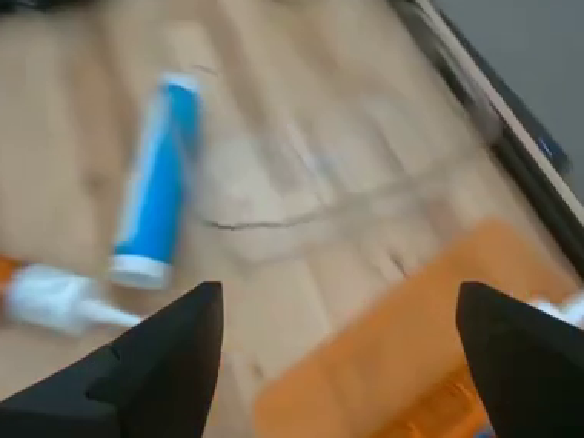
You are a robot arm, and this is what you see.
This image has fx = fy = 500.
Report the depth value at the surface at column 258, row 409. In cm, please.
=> 41.0 cm
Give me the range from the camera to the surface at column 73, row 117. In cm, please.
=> 54.9 cm
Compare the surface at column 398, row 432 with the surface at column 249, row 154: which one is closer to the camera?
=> the surface at column 398, row 432
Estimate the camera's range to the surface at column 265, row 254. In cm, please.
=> 47.1 cm
